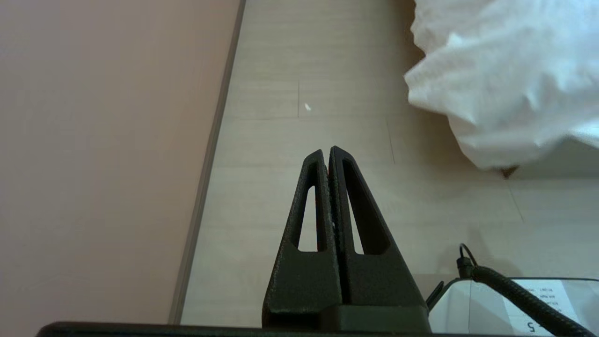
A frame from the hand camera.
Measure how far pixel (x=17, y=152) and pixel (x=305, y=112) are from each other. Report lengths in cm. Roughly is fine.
about 81 centimeters
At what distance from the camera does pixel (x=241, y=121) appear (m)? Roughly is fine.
about 1.03 meters
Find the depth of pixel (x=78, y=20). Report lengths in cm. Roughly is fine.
about 43 centimeters
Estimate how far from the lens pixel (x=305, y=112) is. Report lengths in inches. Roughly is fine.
about 42 inches
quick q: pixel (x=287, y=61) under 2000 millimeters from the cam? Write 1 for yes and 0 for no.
1
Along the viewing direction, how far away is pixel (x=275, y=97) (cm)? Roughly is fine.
about 110 centimeters
